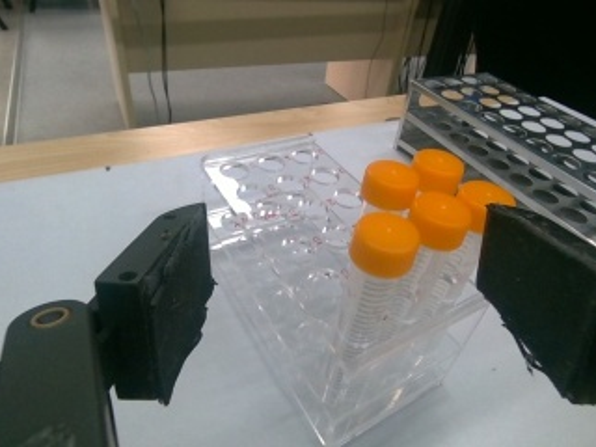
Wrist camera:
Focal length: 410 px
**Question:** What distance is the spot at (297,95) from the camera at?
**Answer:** I'd estimate 2.284 meters.

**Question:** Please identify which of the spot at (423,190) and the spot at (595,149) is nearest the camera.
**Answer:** The spot at (423,190), I think.

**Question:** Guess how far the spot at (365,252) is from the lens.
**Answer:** Roughly 0.124 meters from the viewpoint.

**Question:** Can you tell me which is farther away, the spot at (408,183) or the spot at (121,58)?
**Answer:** Probably the spot at (121,58).

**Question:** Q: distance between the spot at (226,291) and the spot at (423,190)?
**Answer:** approx 0.147 meters

